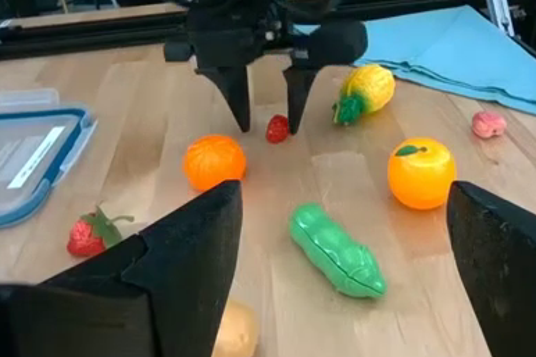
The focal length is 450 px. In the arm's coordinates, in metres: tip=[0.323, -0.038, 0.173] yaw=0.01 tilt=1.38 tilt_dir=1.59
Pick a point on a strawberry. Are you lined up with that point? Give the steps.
Strawberry: pixel (96, 235)
Where the gripper would land, going straight down: below the picture
Offset right in the picture ≈ -0.167 m
Offset up in the picture ≈ 0.149 m
Picture right, in the arm's axes = (cos(yaw), sin(yaw)) = (cos(0.01), sin(0.01)) = (1.000, 0.010)
Picture up, in the arm's axes = (-sin(yaw), cos(yaw)) = (-0.010, 1.000)
Move = offset right * picture right + offset up * picture up = -0.167 * (1.000, 0.010) + 0.149 * (-0.010, 1.000) = (-0.168, 0.147) m
Goal = tip + move = (0.323, -0.038) + (-0.168, 0.147) = (0.155, 0.109) m
Length of the move = sqrt((-0.168)^2 + 0.147^2) = 0.223 m
Lined up (within 0.02 m)? 0.223 >= 0.02, so no
